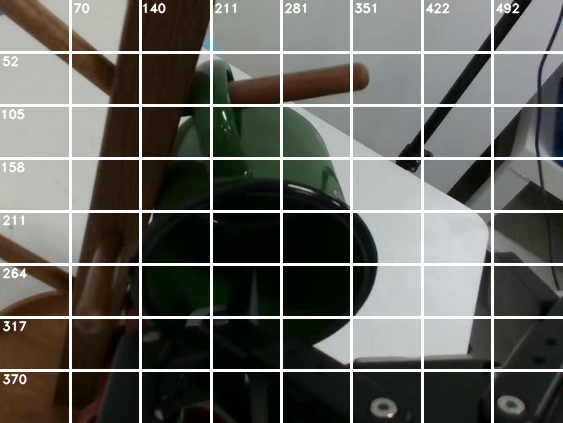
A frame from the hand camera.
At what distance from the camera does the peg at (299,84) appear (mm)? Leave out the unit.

173

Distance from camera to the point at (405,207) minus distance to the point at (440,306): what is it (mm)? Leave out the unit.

86

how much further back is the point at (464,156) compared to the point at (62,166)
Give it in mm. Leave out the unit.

672

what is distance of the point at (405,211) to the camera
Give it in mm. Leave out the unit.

558

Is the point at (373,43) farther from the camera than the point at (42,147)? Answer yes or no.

yes

